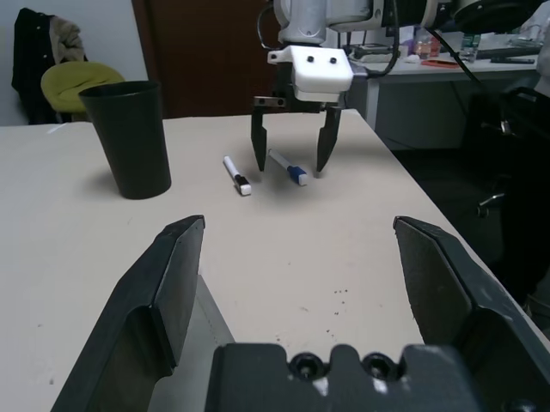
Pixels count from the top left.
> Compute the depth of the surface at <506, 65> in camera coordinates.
132.7 cm
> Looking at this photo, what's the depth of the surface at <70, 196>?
41.3 cm
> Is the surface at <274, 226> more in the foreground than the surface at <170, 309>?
Nope
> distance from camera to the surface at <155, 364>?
8.5 cm
